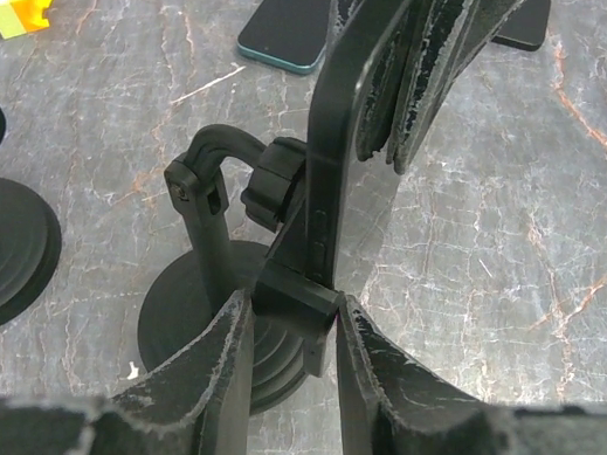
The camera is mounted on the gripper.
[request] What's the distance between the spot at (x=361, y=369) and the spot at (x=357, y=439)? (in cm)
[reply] 1.3 cm.
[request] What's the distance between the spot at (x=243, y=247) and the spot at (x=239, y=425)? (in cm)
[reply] 24.4 cm.
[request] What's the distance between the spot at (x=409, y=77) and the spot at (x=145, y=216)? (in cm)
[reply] 28.7 cm.
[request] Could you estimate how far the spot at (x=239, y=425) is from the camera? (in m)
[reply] 0.095 m.
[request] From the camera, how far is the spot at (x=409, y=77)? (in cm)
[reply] 10.4 cm.
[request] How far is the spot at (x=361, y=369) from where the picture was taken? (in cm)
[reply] 9.1 cm.
